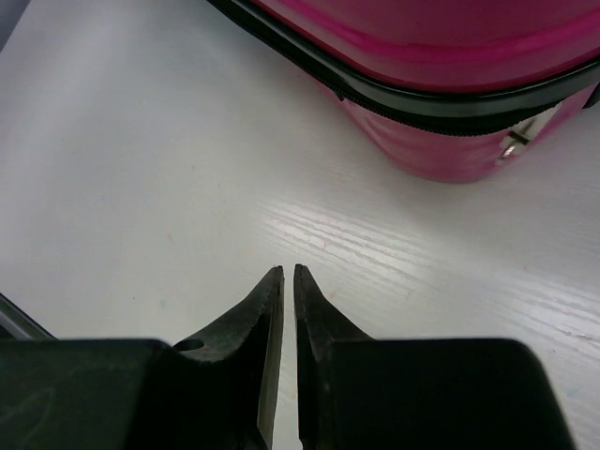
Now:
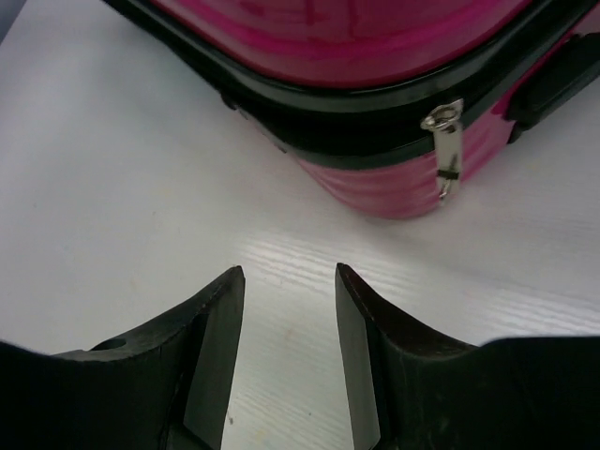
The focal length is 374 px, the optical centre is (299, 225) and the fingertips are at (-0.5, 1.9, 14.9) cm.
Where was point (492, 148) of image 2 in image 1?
[568, 110]
